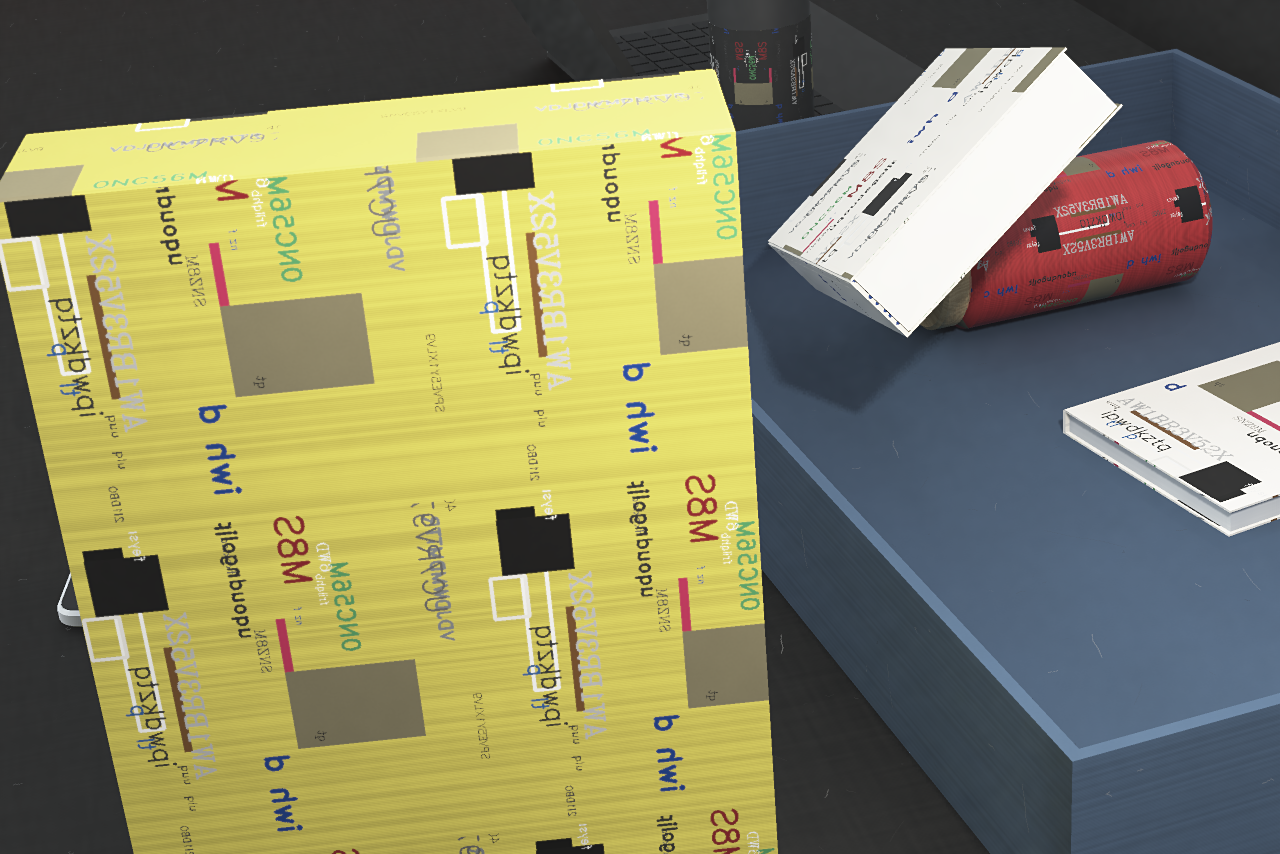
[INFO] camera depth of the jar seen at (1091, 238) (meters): 1.099
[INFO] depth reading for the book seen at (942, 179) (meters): 0.924
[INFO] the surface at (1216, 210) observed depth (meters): 1.247
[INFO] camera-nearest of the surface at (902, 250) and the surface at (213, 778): surface at (213, 778)
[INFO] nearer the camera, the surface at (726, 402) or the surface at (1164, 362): surface at (726, 402)
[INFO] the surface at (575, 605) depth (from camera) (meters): 0.606
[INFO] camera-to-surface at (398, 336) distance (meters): 0.566
